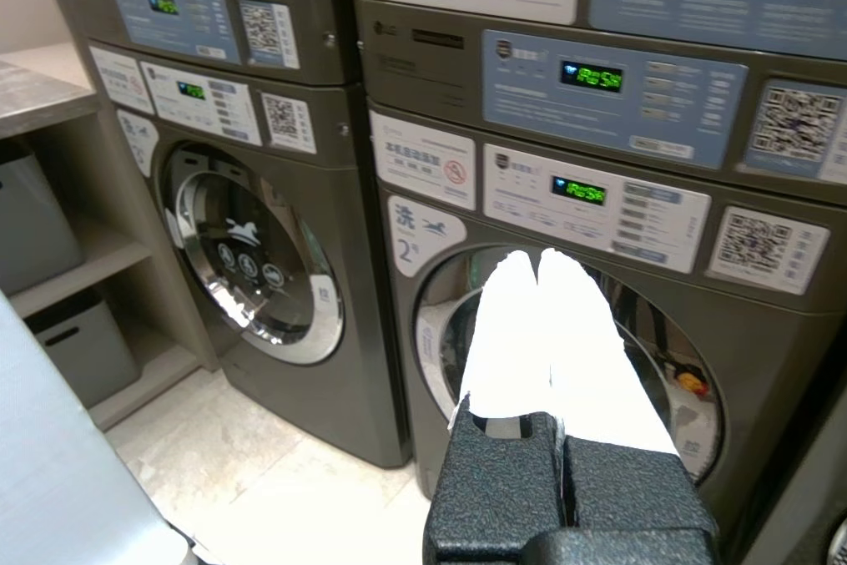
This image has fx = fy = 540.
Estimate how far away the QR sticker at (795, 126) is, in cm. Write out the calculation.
True span ≈ 6.2 cm
Edge pixels: (790, 157), (802, 91)
Apparent span = √((802 - 790)² + (157 - 91)²) = 67 px
Depth = focal length × true span / apparent span = 540 × 6.2 / 67 = 50.0 cm
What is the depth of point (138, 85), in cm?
103.2
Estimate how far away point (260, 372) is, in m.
1.465
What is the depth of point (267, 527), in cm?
130.8
